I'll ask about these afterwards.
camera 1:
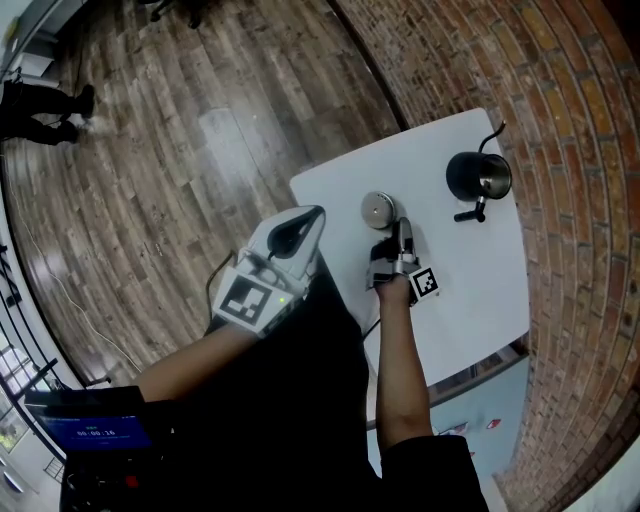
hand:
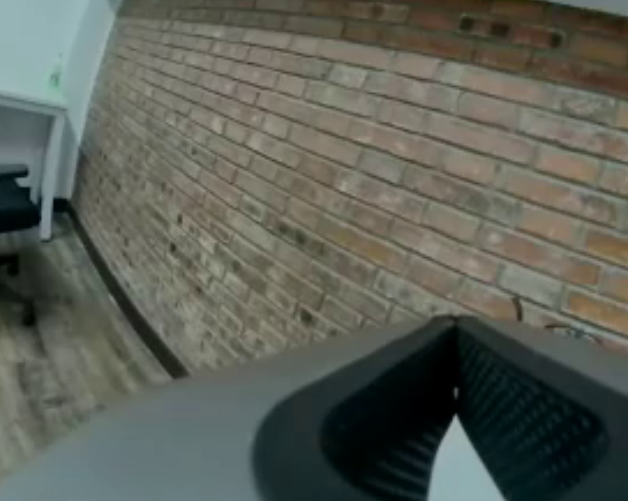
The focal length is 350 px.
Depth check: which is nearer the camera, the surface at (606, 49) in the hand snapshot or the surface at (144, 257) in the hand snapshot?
The surface at (606, 49) in the hand snapshot

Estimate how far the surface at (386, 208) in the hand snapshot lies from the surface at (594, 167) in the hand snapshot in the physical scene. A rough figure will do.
42cm

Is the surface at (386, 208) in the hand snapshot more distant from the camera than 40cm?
Yes

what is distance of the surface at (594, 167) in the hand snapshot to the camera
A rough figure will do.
44cm

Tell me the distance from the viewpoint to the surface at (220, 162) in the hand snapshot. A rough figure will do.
110cm

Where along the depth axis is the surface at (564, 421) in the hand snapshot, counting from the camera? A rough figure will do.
6cm

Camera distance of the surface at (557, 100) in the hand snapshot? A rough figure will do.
46cm

